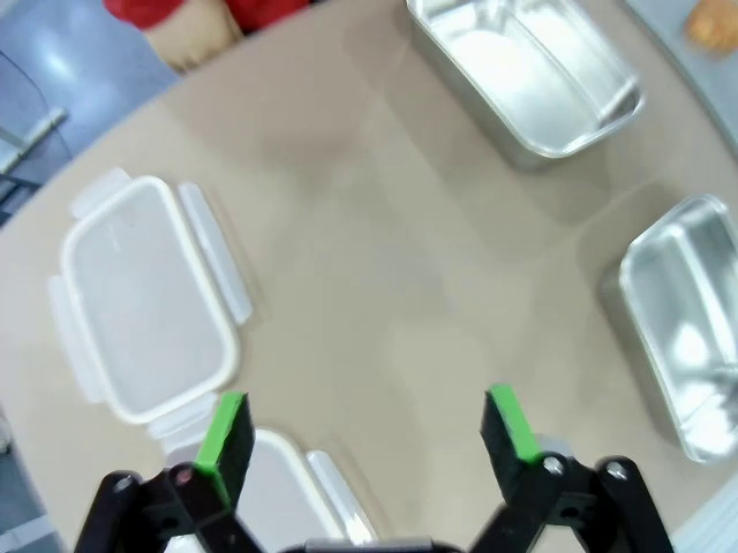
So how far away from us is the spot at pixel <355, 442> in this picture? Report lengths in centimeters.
Around 28.5 centimetres
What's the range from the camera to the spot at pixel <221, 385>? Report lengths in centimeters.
Around 29.1 centimetres
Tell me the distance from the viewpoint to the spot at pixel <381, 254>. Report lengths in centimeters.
Around 29.9 centimetres
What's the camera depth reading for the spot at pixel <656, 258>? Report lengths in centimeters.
Around 28.4 centimetres
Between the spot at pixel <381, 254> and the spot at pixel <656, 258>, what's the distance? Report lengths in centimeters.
Around 22.6 centimetres
